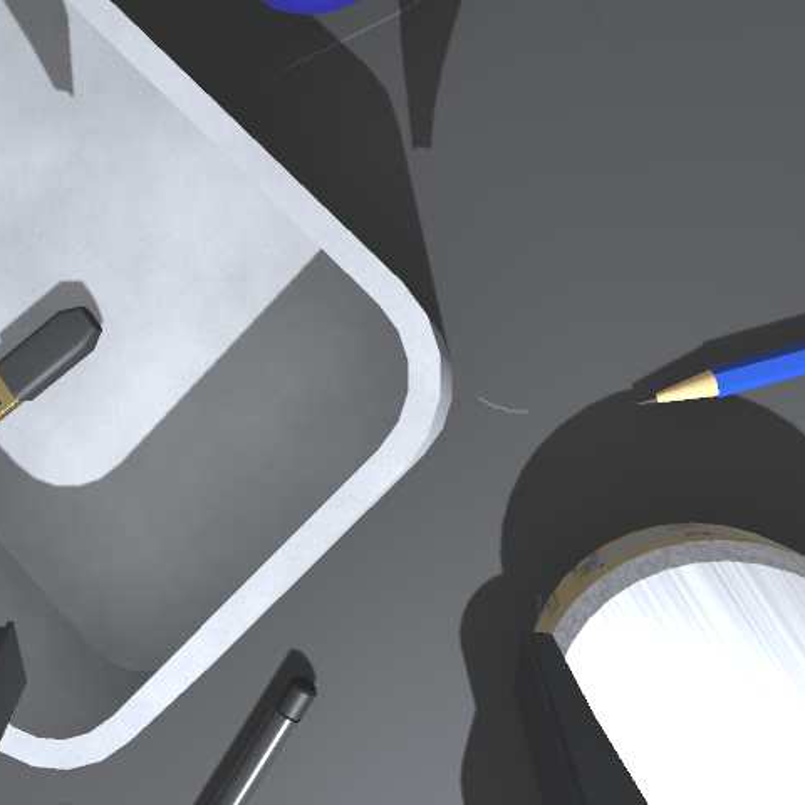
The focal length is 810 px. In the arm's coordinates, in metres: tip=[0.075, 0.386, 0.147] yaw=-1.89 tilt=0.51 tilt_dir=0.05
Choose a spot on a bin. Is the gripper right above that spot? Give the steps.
Bin: pixel (148, 438)
Spot straight below the gripper: (366, 544)
Error right in the picture: about -0.065 m
Error up in the picture: about 0.029 m
Picture right, in the arm's axes = (cos(yaw), sin(yaw)) = (cos(-1.89), sin(-1.89)) = (-0.314, -0.949)
Picture up, in the arm's axes = (-sin(yaw), cos(yaw)) = (0.949, -0.314)
Move = error right * picture right + error up * picture up = -0.065 * (-0.314, -0.949) + 0.029 * (0.949, -0.314) = (0.048, 0.053) m
Goal = tip + move = (0.075, 0.386) + (0.048, 0.053) = (0.123, 0.439) m
Length of the move = sqrt(0.048^2 + 0.053^2) = 0.072 m
Lined up (within 0.02 m)? 0.072 >= 0.02, so no
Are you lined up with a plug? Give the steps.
Plug: pixel (37, 363)
Spot straight below the gripper: (366, 544)
Error right in the picture: about -0.097 m
Error up in the picture: about 0.051 m
Picture right, in the arm's axes = (cos(yaw), sin(yaw)) = (cos(-1.89), sin(-1.89)) = (-0.314, -0.949)
Picture up, in the arm's axes = (-sin(yaw), cos(yaw)) = (0.949, -0.314)
Move = error right * picture right + error up * picture up = -0.097 * (-0.314, -0.949) + 0.051 * (0.949, -0.314) = (0.079, 0.076) m
Goal = tip + move = (0.075, 0.386) + (0.079, 0.076) = (0.154, 0.462) m
Length of the move = sqrt(0.079^2 + 0.076^2) = 0.110 m
Lined up (within 0.02 m)? 0.110 >= 0.02, so no
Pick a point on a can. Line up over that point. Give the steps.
Can: pixel (718, 666)
Spot straight below the gripper: (366, 544)
Error right in the picture: about 0.083 m
Error up in the picture: about -0.017 m
Picture right, in the arm's axes = (cos(yaw), sin(yaw)) = (cos(-1.89), sin(-1.89)) = (-0.314, -0.949)
Picture up, in the arm's axes = (-sin(yaw), cos(yaw)) = (0.949, -0.314)
Move = error right * picture right + error up * picture up = 0.083 * (-0.314, -0.949) + (-0.017) * (0.949, -0.314) = (-0.042, -0.073) m
Goal = tip + move = (0.075, 0.386) + (-0.042, -0.073) = (0.033, 0.313) m
Length of the move = sqrt((-0.042)^2 + (-0.073)^2) = 0.084 m
Lined up before moving (within 0.02 m)? 0.084 >= 0.02, so no
